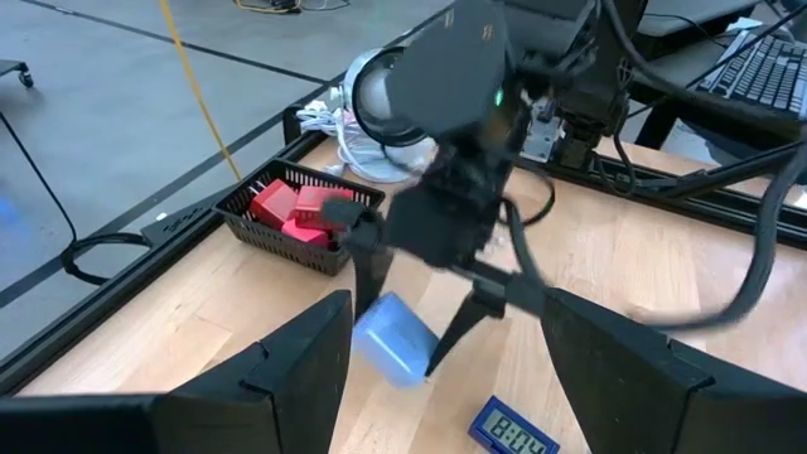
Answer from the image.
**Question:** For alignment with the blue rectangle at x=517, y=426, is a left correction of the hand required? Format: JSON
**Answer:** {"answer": false}

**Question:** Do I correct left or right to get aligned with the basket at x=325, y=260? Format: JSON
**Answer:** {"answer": "left"}

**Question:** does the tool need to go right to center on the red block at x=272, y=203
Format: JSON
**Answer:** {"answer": false}

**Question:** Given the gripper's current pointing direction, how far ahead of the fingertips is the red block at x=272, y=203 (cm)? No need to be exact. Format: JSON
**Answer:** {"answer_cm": 34}

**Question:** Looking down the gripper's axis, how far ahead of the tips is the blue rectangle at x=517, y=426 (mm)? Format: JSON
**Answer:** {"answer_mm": 157}

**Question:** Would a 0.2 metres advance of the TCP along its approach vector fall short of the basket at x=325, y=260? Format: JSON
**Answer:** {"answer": true}

